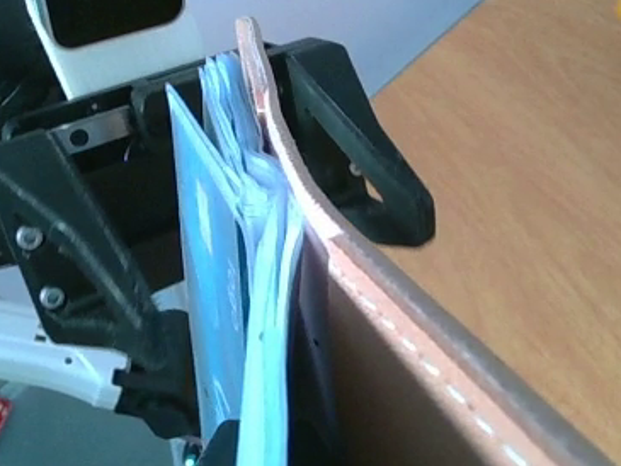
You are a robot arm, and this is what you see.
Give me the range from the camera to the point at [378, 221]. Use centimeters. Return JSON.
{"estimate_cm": 19.8}
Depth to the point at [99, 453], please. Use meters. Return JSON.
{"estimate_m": 0.714}
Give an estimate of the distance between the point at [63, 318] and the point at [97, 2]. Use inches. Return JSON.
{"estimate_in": 3.7}
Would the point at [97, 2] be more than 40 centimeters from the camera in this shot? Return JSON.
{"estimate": false}
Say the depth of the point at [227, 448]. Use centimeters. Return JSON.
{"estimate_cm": 8.0}
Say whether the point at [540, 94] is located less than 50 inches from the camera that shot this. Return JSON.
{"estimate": true}
